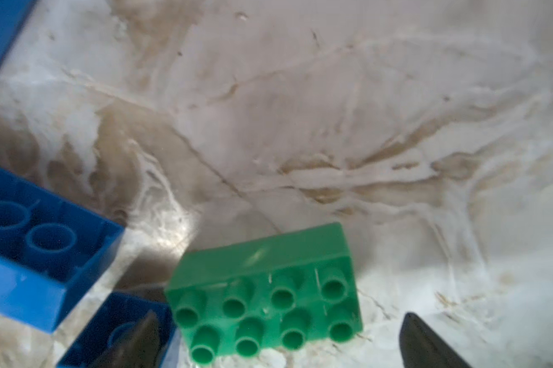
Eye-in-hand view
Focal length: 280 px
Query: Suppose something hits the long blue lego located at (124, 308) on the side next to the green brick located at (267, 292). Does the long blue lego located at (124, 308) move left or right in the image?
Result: left
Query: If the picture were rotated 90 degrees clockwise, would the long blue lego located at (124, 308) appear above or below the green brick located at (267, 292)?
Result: above
